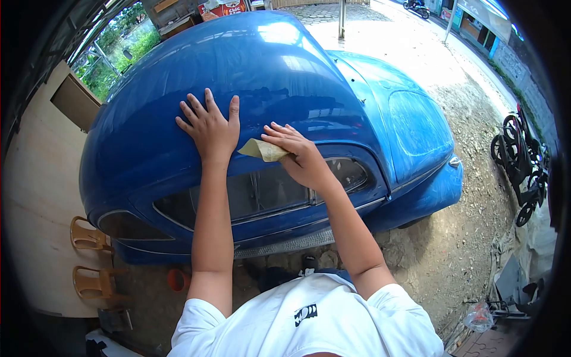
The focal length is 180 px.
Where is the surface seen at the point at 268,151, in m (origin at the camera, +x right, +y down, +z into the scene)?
(-0.026, -0.060, 0.315)

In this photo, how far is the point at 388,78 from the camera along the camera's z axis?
0.862 meters

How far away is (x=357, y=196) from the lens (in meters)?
0.713

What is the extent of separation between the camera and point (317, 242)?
4.280 feet

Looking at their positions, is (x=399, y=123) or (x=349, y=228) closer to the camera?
(x=349, y=228)

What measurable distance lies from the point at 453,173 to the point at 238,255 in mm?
1697

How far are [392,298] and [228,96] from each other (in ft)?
1.704

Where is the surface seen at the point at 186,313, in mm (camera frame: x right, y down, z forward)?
(-170, 224, 227)

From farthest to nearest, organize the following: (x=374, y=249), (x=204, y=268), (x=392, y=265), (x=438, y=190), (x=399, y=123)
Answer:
(x=392, y=265) > (x=438, y=190) > (x=399, y=123) > (x=374, y=249) > (x=204, y=268)

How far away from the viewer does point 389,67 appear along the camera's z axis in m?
0.960

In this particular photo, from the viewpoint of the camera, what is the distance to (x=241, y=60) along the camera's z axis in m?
0.374

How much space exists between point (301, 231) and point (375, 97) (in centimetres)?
78.2

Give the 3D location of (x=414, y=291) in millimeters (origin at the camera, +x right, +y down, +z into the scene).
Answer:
(1166, 944, 1112)

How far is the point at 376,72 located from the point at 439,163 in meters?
0.675

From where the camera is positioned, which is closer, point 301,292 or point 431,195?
point 301,292

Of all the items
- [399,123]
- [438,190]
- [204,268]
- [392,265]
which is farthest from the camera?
[392,265]

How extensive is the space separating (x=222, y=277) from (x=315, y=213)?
0.475 m

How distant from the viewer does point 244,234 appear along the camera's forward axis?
72.8 centimetres

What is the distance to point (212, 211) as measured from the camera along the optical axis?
32.9 centimetres

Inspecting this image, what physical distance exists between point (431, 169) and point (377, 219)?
0.564 metres

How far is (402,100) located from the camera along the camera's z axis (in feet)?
2.629

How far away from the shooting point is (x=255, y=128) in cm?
37.4
